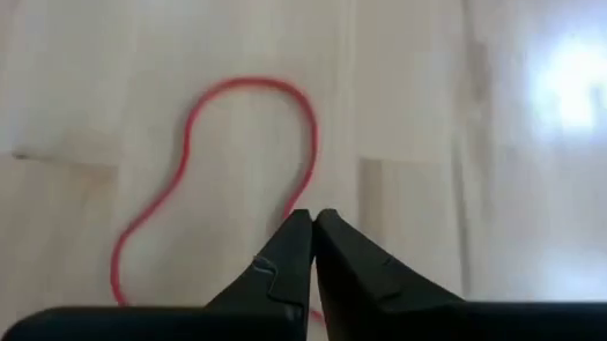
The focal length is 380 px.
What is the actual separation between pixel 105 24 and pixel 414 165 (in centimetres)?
13.2

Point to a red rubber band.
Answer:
(217,168)

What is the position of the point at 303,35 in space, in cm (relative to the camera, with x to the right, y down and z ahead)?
(0.0, -5.7, 15.7)

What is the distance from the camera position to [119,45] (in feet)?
0.444

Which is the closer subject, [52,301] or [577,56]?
[52,301]

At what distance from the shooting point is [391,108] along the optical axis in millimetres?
160

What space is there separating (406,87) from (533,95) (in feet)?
0.220

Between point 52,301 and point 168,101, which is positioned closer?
point 52,301

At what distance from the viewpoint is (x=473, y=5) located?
187 millimetres

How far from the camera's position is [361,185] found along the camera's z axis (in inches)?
5.83

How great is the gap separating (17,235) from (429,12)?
18.9 cm

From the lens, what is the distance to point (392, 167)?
154mm

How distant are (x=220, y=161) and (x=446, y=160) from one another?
94 millimetres

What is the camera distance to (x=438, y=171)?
15.9 cm

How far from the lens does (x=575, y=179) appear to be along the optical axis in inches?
6.97

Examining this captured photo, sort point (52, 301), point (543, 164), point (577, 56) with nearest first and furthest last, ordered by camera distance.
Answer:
point (52, 301) → point (543, 164) → point (577, 56)

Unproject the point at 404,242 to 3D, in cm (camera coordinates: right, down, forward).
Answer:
(3.8, 2.8, 14.7)

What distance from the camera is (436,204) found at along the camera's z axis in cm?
15.5
